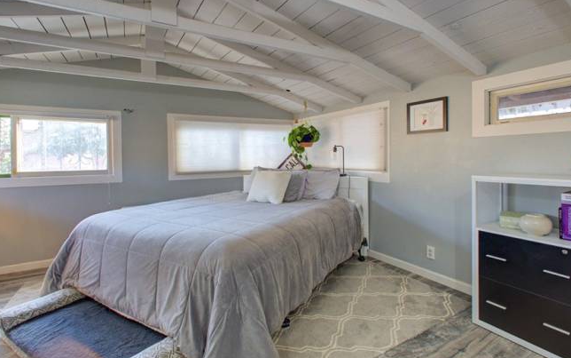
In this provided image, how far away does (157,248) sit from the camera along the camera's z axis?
6.19ft

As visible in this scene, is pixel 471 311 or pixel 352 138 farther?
pixel 352 138

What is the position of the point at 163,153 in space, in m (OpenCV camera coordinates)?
(-1.70, -0.37, 4.01)

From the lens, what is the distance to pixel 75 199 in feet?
11.6

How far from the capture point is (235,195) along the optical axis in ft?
11.6

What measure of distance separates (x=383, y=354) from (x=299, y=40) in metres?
2.48

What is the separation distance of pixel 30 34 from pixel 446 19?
9.90 ft

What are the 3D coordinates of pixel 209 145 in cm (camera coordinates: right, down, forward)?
(-115, -53, 436)

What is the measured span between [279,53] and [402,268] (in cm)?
269

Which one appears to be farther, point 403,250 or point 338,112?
point 338,112

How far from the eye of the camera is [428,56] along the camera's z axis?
2367 millimetres

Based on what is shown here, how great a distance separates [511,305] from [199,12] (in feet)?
11.3

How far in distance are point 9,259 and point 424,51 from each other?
4758 mm

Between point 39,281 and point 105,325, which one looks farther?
point 39,281

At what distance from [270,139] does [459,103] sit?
2.88 metres

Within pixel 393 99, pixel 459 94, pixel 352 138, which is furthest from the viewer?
pixel 352 138

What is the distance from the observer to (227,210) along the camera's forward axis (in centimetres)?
264

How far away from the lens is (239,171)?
4618 mm

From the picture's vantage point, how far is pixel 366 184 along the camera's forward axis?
11.2 feet

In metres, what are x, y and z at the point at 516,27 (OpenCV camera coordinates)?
(1.54, -1.01, 1.79)

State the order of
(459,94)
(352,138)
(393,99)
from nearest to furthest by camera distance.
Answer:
(459,94)
(393,99)
(352,138)

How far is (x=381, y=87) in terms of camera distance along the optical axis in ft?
10.3

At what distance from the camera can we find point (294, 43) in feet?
6.92
